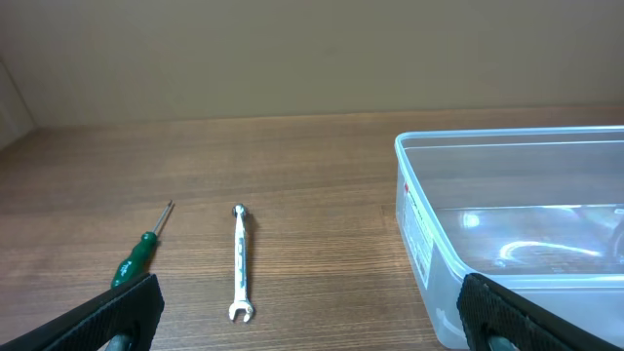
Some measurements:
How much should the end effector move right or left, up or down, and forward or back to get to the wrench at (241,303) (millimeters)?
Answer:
Reaching the wrench means the fingers travel 61 millimetres left, 145 millimetres down and 124 millimetres forward.
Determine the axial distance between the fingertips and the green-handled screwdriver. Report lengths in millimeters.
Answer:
To be level with the green-handled screwdriver, the gripper must still advance 156 millimetres.
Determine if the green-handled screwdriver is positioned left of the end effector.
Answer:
Yes.
